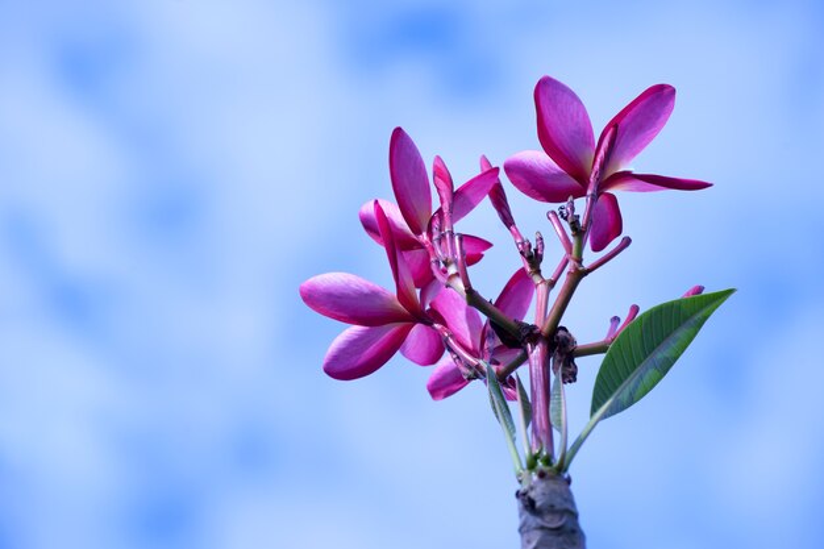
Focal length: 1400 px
How long is the pink petal at column 398, row 265 from one end to the other, in millimeters?
Answer:
48
width of the plumeria flower at column 591, row 158, in millimeters?
Answer:
83
What length does the flower cluster at column 450, row 254 have, in millimeters?
Answer:
177
What's the as-the-crow-flies distance from the plumeria flower at column 591, row 158 to the pink petal at column 398, row 265, in millimeters?
Answer:
92
What would a ruler say the green leaf at column 645, row 356 is, lengthwise, in millimeters?
Answer:
87
